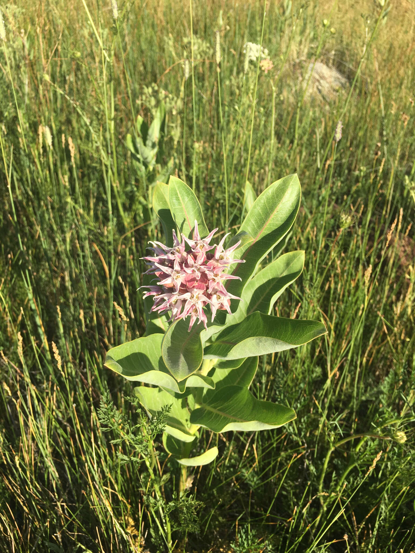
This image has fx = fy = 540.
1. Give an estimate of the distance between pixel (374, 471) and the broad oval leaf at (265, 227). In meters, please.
The distance is about 0.289 meters.
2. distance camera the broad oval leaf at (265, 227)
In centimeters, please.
The camera is 43.2 centimeters from the broad oval leaf at (265, 227).
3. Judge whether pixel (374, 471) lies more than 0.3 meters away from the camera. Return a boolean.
true
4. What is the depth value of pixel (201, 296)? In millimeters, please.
378 millimeters from the camera.
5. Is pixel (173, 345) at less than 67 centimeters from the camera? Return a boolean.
true
